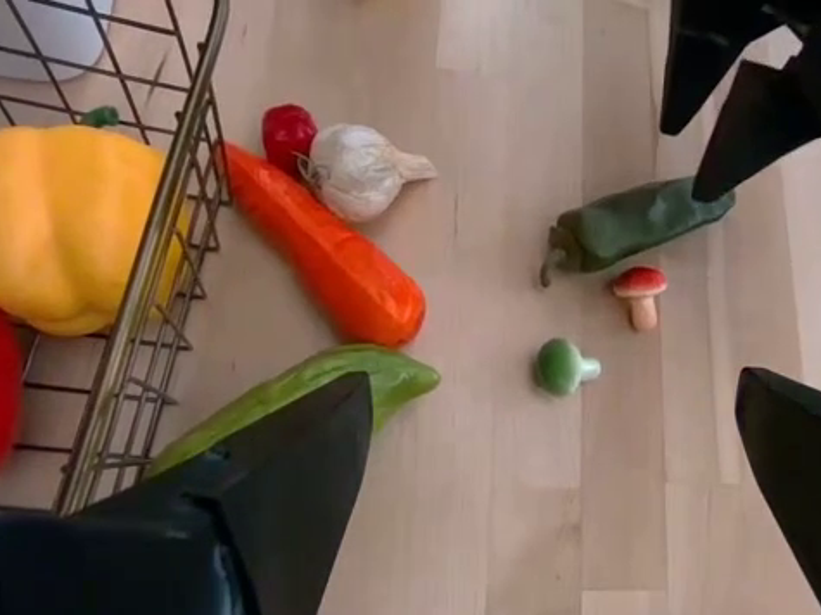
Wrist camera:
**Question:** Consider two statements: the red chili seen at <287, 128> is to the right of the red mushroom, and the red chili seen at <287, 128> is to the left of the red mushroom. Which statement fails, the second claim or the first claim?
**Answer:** the first claim

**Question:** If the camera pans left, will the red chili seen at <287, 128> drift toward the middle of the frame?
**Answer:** yes

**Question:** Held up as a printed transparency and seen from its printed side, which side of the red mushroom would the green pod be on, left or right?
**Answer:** left

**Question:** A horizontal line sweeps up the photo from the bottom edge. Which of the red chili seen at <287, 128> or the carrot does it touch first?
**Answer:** the carrot

